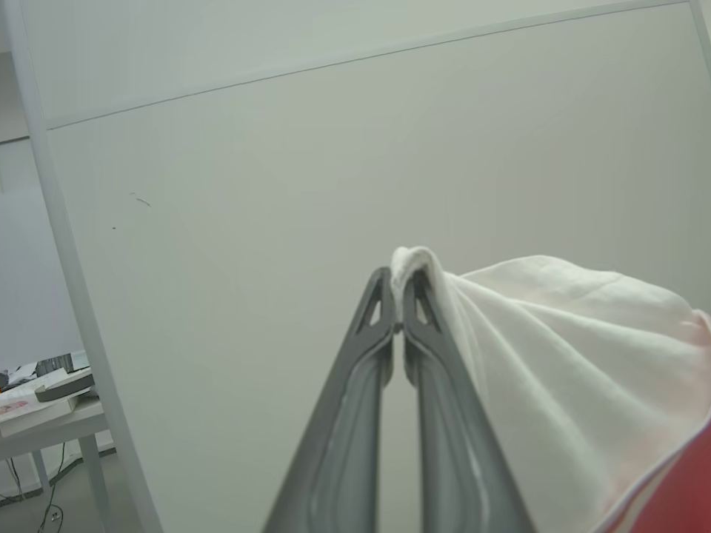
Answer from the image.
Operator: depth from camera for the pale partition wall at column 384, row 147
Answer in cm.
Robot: It's roughly 55.3 centimetres from the lens.
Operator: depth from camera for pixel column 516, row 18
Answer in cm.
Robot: Maybe 54.6 centimetres.
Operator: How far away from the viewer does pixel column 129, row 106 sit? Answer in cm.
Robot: Maybe 52.5 centimetres.
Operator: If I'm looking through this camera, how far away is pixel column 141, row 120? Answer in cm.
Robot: It's about 53.0 centimetres away.
